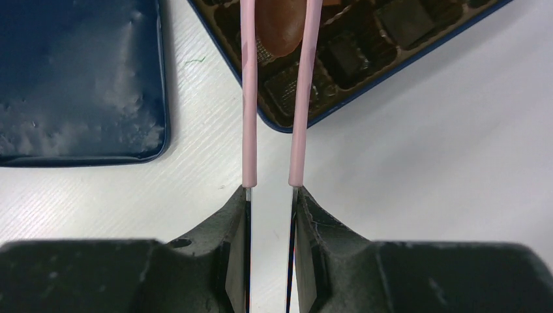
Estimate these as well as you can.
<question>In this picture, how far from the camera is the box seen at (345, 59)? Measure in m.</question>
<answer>0.193 m</answer>
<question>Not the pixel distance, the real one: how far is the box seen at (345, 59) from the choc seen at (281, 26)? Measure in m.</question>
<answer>0.075 m</answer>
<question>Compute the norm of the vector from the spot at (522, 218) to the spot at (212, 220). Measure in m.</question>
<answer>0.267 m</answer>
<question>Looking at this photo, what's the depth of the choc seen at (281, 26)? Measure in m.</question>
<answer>0.135 m</answer>
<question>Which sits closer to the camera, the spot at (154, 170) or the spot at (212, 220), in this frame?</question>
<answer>the spot at (212, 220)</answer>
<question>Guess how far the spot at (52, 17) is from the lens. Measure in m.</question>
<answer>0.222 m</answer>
